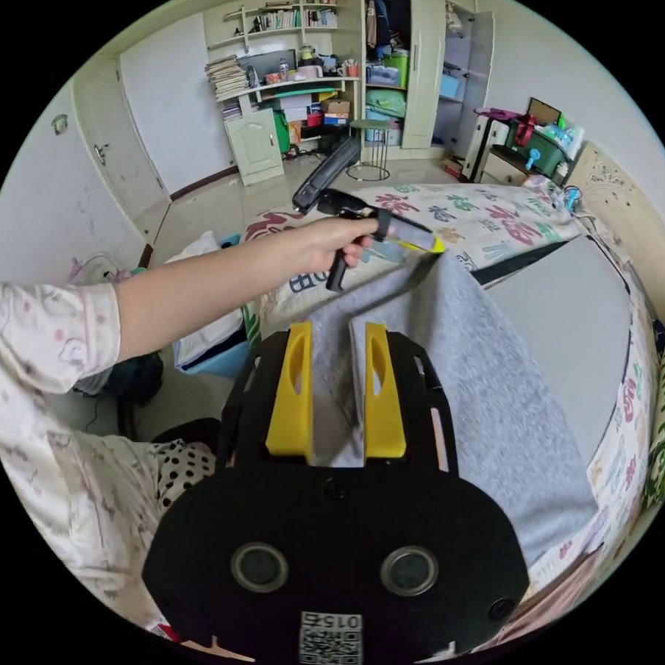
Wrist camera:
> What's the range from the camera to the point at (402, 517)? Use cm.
Approximately 3.8 centimeters.
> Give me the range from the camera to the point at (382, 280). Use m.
Approximately 0.240 meters.
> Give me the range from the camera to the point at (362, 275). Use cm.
Approximately 25.4 centimeters.
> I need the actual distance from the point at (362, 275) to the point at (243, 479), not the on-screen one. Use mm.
Approximately 243 millimeters.
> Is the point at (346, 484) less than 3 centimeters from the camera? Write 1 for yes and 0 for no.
0
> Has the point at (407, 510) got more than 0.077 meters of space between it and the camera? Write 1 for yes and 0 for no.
0
